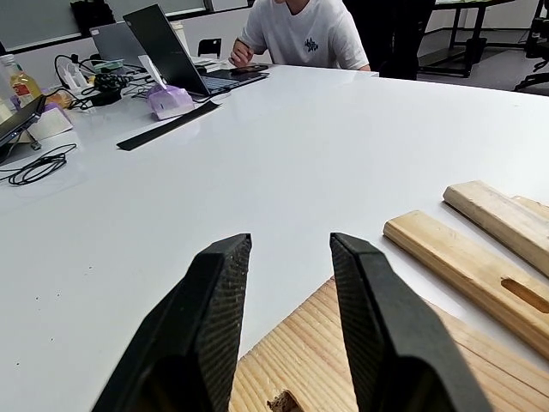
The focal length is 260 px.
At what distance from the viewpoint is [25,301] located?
0.256 meters

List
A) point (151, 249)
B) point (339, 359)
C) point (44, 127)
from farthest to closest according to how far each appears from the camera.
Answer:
point (44, 127) > point (151, 249) > point (339, 359)

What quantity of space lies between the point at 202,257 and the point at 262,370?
11.9cm

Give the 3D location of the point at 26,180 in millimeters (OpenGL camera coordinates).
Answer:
(-476, 78, -480)

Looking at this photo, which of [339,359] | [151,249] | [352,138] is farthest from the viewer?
[352,138]

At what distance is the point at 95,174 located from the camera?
1.521ft

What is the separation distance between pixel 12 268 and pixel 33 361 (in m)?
0.156

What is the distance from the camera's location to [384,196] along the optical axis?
31.5cm

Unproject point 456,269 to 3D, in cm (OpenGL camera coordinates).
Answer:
(13.4, -3.6, -20.1)

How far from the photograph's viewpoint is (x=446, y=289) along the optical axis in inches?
8.20

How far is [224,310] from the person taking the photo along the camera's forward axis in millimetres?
68

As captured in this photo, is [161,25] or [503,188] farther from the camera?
[161,25]

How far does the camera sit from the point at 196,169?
43.0 cm

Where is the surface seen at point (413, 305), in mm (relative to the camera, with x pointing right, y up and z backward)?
(30, -19, -60)

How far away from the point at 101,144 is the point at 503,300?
715mm

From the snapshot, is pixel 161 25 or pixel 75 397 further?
pixel 161 25

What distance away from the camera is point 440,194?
0.999 ft

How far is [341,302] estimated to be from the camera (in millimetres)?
88

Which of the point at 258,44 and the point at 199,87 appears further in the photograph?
the point at 258,44

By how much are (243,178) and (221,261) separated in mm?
328

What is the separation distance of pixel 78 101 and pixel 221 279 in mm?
1137

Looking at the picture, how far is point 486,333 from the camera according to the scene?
17.8cm
